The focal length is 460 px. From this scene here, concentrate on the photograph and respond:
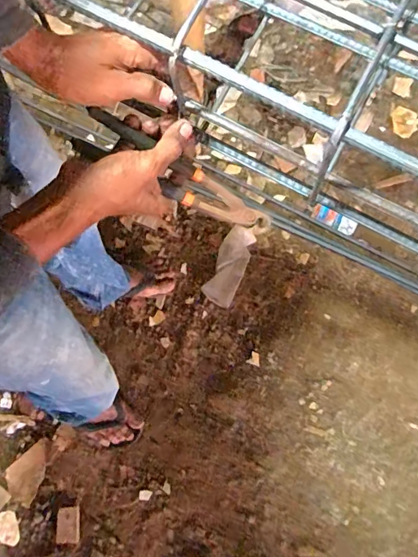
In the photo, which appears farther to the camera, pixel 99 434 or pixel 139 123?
pixel 99 434

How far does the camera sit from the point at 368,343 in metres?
1.167

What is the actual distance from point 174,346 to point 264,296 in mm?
266

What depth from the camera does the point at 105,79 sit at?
402 mm

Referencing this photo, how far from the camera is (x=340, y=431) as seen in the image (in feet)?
3.656

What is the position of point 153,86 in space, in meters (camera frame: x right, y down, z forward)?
(-0.051, -0.177, 0.425)

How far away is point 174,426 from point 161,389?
0.094 m

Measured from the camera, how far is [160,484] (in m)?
1.111

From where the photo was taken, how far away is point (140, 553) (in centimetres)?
107.6

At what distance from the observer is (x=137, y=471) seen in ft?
3.651

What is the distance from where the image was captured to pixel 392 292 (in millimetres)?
1221

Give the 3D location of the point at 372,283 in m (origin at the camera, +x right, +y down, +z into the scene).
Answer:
(0.440, 0.014, 1.232)

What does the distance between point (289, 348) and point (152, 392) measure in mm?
358

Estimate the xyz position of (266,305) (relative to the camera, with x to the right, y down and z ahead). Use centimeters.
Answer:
(15.2, 7.1, 121.2)

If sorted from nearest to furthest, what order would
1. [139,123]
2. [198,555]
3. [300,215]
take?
[139,123] < [198,555] < [300,215]

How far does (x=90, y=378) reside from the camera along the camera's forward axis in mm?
721

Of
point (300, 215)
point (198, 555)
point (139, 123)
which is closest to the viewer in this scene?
point (139, 123)

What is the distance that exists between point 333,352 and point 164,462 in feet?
1.612

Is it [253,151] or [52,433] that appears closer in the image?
[52,433]

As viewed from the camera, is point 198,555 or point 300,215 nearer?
point 198,555

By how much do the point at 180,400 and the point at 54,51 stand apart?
905 millimetres

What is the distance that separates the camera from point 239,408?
114.5 cm

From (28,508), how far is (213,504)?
1.393ft
